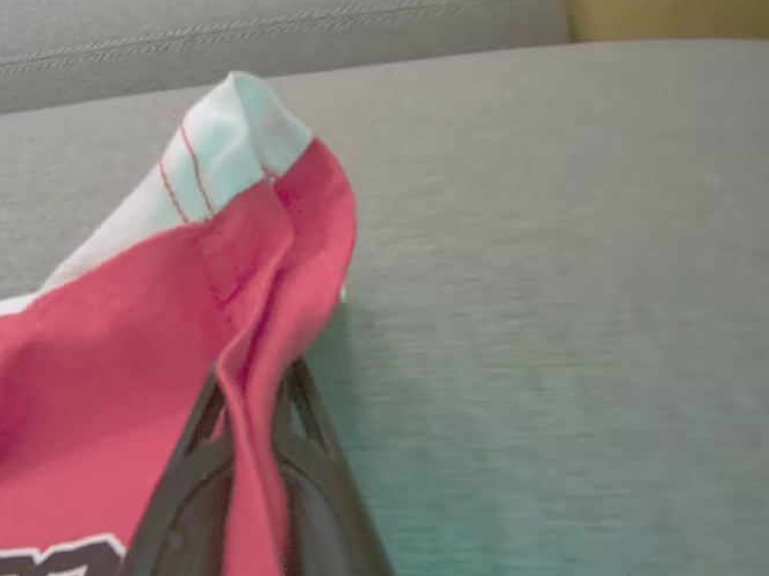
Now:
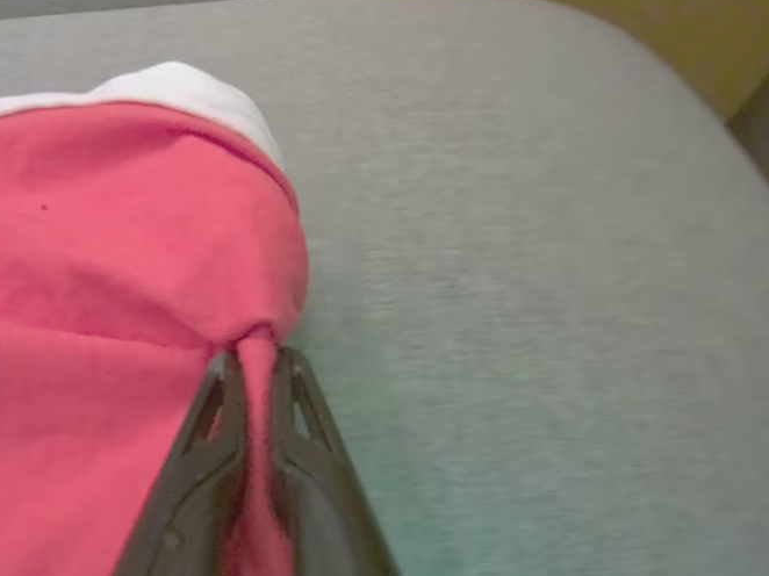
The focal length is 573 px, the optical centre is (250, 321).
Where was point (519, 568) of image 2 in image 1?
out of view
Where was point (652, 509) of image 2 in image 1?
out of view
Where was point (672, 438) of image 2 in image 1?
out of view
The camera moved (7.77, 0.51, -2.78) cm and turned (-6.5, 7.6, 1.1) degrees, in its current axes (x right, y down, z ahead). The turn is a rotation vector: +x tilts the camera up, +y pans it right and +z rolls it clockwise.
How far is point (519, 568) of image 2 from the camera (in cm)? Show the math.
Same point in image 1: out of view, so can't triangulate
Depth ≈ 14.8 cm
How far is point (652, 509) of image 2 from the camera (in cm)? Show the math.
Same point in image 1: out of view, so can't triangulate
Depth ≈ 15.7 cm
